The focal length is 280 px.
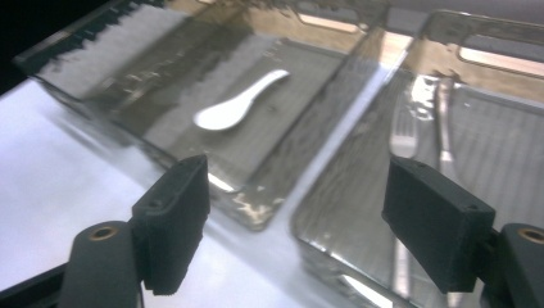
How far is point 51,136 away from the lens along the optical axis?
13.99 inches

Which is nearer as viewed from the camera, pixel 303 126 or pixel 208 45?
pixel 303 126

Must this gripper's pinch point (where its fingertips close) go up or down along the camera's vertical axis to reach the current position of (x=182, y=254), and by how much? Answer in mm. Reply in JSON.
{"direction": "down", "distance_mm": 20}

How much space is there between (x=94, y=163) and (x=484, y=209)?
1.175 feet

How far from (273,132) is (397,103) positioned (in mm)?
129

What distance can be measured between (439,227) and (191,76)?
29.6cm

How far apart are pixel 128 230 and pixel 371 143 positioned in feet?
0.743

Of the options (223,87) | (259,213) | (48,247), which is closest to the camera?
(259,213)

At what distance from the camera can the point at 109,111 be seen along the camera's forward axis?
11.31 inches

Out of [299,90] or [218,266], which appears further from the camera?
[299,90]

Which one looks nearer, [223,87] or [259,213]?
[259,213]

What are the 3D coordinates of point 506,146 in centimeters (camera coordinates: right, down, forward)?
(21.5, -0.7, 25.3)

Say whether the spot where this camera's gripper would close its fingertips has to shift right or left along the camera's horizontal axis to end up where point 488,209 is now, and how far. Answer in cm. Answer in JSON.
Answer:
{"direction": "right", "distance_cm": 4.2}

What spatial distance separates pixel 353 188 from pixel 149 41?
15.85 inches

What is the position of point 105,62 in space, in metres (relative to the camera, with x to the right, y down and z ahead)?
(-0.245, -0.136, 0.410)

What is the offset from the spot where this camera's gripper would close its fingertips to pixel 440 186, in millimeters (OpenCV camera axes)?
(38, 2, -36)

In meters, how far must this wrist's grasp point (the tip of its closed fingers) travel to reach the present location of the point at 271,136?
0.188

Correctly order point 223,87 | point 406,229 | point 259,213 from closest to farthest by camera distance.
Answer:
point 406,229 → point 259,213 → point 223,87

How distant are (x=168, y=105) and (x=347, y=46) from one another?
0.230 meters

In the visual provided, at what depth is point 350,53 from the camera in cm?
24.5

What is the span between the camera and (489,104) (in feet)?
0.929

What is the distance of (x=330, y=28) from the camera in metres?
0.352

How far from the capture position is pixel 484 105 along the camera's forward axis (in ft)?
0.928

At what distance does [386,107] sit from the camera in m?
0.251

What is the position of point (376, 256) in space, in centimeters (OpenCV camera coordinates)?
(8.2, 7.9, 21.6)

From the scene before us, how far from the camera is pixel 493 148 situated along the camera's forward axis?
0.255 metres

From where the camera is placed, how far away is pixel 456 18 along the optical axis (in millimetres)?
260
